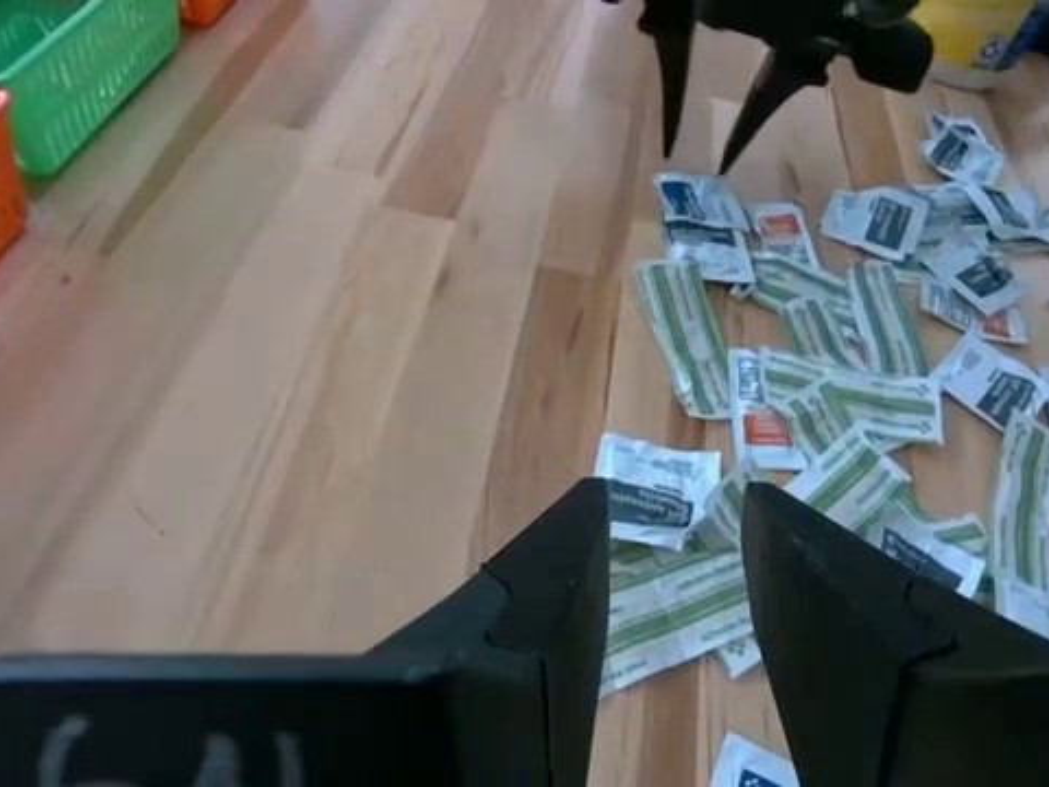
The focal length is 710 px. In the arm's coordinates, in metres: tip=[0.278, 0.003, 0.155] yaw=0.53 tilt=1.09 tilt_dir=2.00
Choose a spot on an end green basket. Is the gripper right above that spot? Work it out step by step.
End green basket: pixel (66, 53)
Going straight down, the gripper lands at: (567, 776)
Offset right in the picture ≈ -0.240 m
Offset up in the picture ≈ 0.249 m
Picture right, in the arm's axes = (cos(yaw), sin(yaw)) = (cos(0.53), sin(0.53)) = (0.863, 0.506)
Picture up, in the arm's axes = (-sin(yaw), cos(yaw)) = (-0.506, 0.863)
Move = offset right × picture right + offset up × picture up = -0.240 × (0.863, 0.506) + 0.249 × (-0.506, 0.863) = (-0.333, 0.093) m
New position = tip + move = (0.278, 0.003) + (-0.333, 0.093) = (-0.055, 0.096) m
Distance to move = √((-0.333)² + 0.093²) = 0.346 m
Lined up (within 0.02 m)? 0.346 ≥ 0.02, so no
